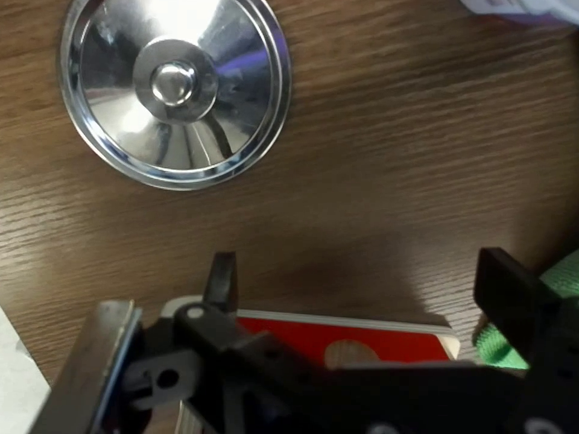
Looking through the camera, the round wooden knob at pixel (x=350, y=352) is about 22.7 centimeters away.
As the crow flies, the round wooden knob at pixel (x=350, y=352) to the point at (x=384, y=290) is 4.0 centimeters.
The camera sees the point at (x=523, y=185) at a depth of 22.0 centimeters.
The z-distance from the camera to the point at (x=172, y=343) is 11.0 centimeters.
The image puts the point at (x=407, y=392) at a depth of 8.5 centimeters.
